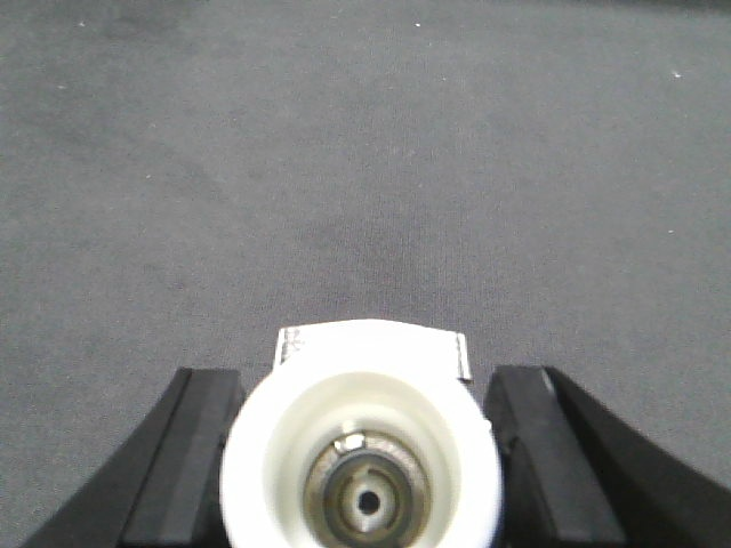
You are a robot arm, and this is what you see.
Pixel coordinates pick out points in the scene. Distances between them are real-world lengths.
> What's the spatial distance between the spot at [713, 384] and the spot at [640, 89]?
37.7 cm
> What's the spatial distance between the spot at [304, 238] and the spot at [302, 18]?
37.5 cm
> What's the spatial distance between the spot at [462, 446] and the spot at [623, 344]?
41.8 cm
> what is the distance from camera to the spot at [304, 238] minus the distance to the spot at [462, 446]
43.1 cm
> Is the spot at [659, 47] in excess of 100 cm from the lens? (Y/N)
N
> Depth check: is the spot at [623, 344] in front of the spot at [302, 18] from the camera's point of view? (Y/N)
Y
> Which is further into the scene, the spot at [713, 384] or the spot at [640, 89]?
The spot at [640, 89]
